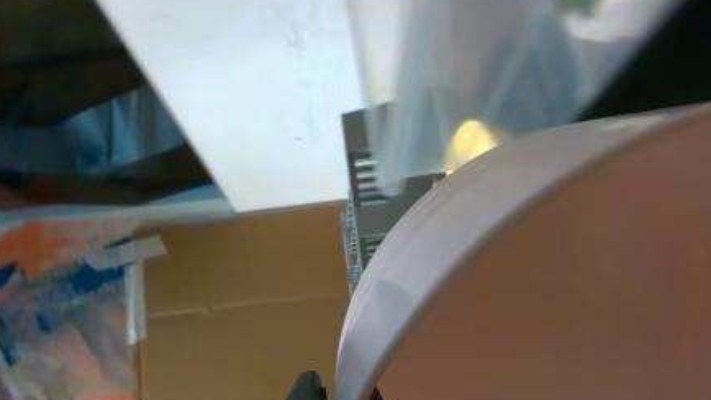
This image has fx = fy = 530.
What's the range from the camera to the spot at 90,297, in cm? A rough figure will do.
125 centimetres
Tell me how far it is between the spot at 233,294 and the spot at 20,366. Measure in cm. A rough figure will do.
54 centimetres
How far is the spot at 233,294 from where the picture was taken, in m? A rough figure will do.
1.23 metres
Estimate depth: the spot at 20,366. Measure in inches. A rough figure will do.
47 inches
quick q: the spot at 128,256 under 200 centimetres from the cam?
yep
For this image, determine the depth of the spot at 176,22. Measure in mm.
630 millimetres
